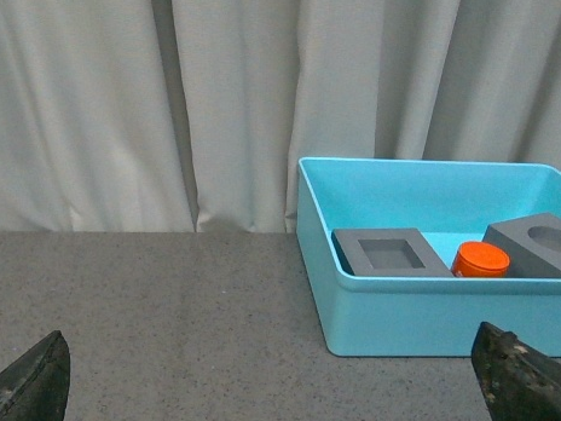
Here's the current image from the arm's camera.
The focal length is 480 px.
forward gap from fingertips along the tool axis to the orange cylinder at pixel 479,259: 32.9 cm
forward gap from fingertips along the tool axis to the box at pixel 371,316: 25.7 cm
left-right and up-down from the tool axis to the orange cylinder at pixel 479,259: right: 24.7 cm / down: 17.4 cm
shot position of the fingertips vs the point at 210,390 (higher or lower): higher
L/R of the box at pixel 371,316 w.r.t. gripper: right
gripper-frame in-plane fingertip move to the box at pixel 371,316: right: 12.3 cm / down: 19.0 cm
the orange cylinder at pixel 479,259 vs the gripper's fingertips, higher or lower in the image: higher
